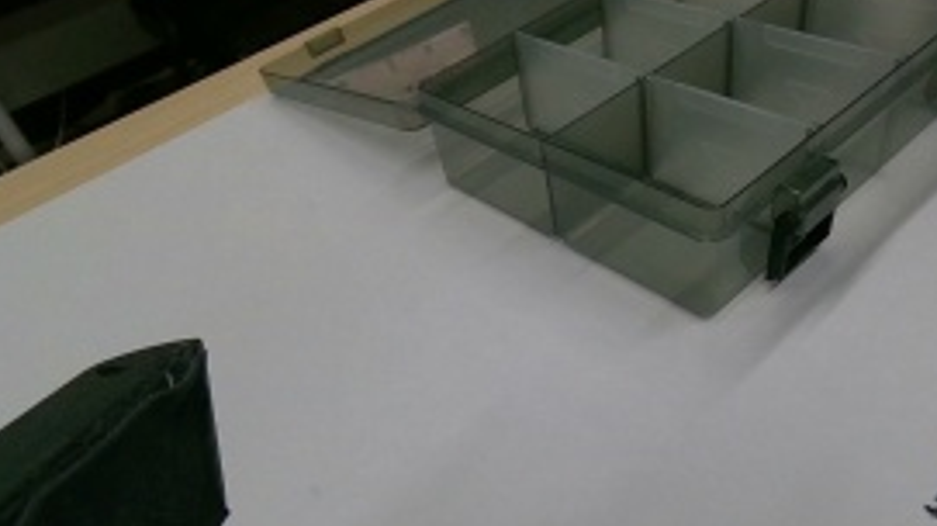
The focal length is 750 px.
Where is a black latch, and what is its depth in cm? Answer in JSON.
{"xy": [803, 202], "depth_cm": 20.9}
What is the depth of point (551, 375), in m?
0.219
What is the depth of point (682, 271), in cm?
22.0
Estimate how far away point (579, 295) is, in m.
0.240
